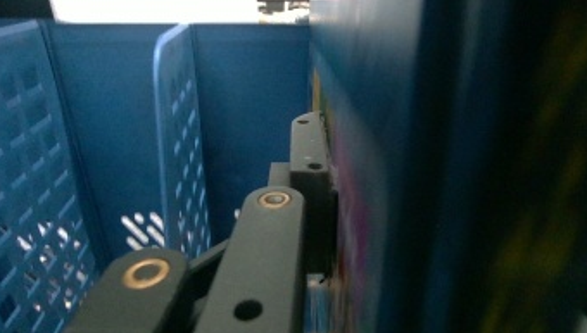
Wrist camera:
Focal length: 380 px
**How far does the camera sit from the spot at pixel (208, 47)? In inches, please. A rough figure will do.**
9 in

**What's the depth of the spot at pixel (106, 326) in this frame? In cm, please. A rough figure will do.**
5 cm

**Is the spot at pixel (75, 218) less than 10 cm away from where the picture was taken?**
Nope

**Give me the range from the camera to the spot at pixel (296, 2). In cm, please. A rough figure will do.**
156 cm

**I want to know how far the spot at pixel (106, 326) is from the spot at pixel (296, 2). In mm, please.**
1666 mm

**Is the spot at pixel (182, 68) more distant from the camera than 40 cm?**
Nope

